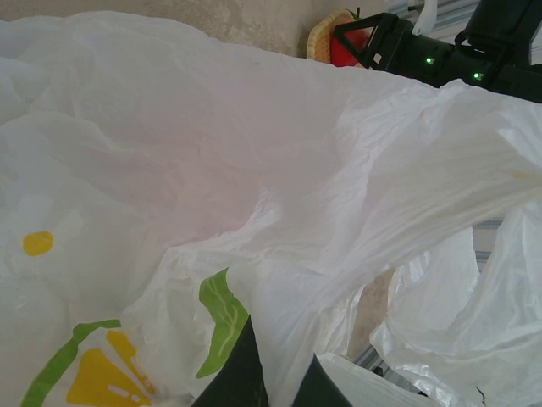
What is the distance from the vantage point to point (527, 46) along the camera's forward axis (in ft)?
1.14

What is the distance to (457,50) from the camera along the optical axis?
39.1 cm

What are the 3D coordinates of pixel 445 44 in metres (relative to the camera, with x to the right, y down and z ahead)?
(0.218, -0.192, 0.401)

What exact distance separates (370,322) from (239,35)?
534mm

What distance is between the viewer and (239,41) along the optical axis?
13.75 inches

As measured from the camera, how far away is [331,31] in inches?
18.55

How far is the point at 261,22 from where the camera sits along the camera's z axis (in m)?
0.38

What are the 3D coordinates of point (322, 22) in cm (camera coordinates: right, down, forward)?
(7.6, -24.8, 45.5)

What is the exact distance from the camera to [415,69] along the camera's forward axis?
42.1 centimetres

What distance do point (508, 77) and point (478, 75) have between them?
29 millimetres

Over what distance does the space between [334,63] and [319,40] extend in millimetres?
55

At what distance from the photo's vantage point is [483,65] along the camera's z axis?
0.37m

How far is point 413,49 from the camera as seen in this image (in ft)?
1.36

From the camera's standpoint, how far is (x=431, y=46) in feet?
1.33

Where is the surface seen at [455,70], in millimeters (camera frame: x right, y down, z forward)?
(224, -156, 391)
